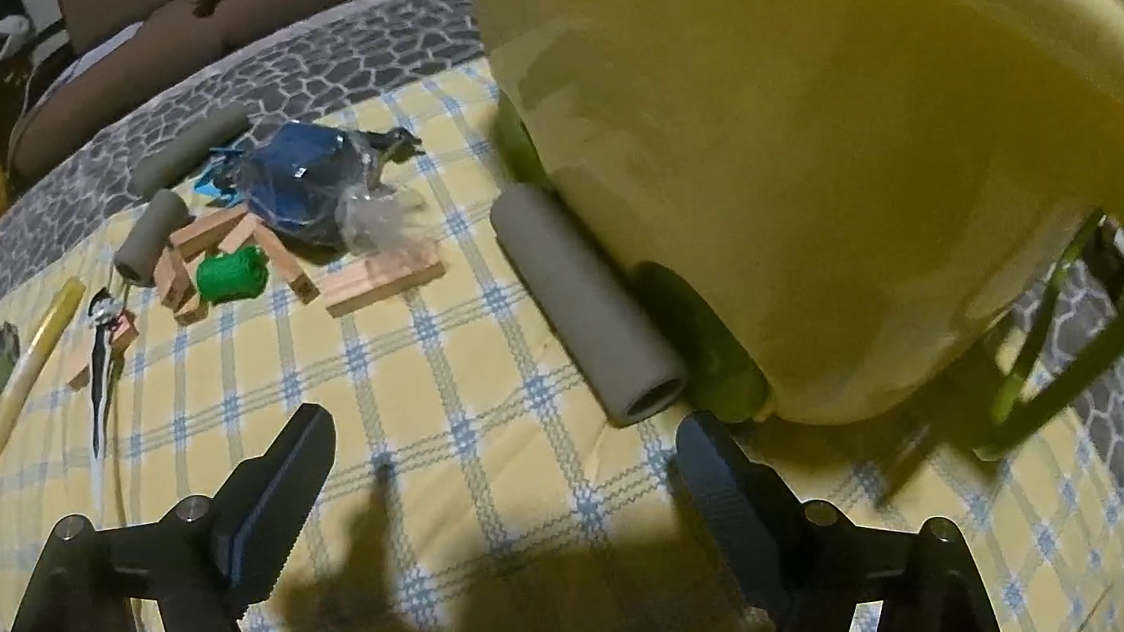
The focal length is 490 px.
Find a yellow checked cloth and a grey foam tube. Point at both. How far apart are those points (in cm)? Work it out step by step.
Yellow checked cloth: at (518, 605), depth ≈ 11.8 cm
Grey foam tube: at (623, 356), depth ≈ 14.0 cm
Difference across the image ≈ 7.8 cm
Depth difference = 14.0 - 11.8 = 2.2 cm
Distance = √(difference across the image² + depth difference²) = √(7.8² + 2.2²) = 8.1 cm
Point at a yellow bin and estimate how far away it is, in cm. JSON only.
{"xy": [816, 88], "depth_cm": 5.3}
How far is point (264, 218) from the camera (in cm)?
20.8
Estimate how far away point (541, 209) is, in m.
0.183
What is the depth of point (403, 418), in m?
0.162
